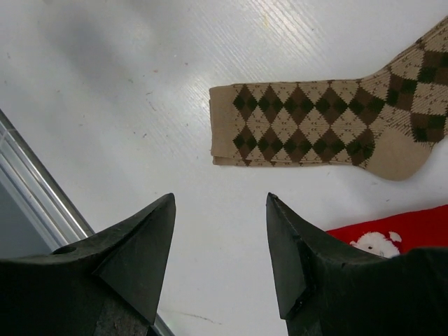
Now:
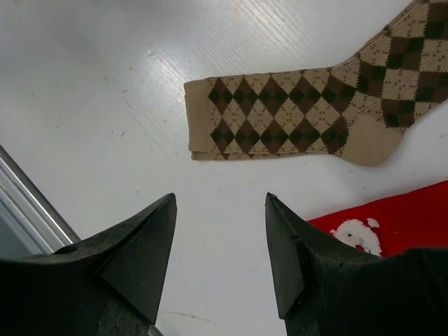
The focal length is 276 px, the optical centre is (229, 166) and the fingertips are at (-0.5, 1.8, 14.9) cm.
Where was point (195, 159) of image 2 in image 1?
[216, 163]
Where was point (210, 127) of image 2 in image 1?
[234, 133]
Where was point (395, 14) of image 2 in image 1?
[429, 27]
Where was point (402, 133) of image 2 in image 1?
[430, 148]
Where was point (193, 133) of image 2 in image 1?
[216, 138]
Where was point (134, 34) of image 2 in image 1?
[161, 38]
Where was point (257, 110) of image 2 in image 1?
[282, 118]
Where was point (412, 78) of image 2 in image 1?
[444, 93]
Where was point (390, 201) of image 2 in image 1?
[414, 216]
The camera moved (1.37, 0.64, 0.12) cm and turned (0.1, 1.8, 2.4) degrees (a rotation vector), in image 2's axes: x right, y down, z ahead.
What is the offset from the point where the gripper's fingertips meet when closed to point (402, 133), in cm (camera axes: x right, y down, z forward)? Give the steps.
Same point in image 1: (430, 148)
Lens distortion: small, but the point shifts too little to triangulate reliably
Estimated depth ≈ 23.2 cm
Right of the camera ≈ 14.7 cm
Down from the camera ≈ -2.8 cm
Offset = (right, down, depth) − fingertips = (14.7, -2.8, 23.2) − (-0.5, 1.8, 14.9) = (15.2, -4.6, 8.3) cm
Between the fingers? no
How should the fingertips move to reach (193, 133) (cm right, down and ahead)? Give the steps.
Same point in image 1: (216, 138)
Lens distortion: small
With the camera's turn undone = (216, 138) rotated by (-0.1, -1.8, -2.4) degrees = (206, 139)
Disparity in x = 206 − 193 = 13 px
Pixels from centre = 206 − 229 = -23 px
Depth = (focal length × move right − pixels from centre × move ahead) ÷ disparity = (276 × 1.37 − (-23) × 0.12) ÷ 13 = (378.12 − (-2.76)) ÷ 13 = 380.88 ÷ 13 = 29.3 cm
Right of the camera = (x − centre x) × depth ÷ focal length = (193 − 229) × 29.3 ÷ 276 = -3.8 cm
Down from the camera = (y − centre y) × depth ÷ focal length = (133 − 166) × 29.3 ÷ 276 = -3.5 cm
Offset = (right, down, depth) − fingertips = (-3.8, -3.5, 29.3) − (-0.5, 1.8, 14.9) = (-3.3, -5.3, 14.4) cm
Between the fingers? no
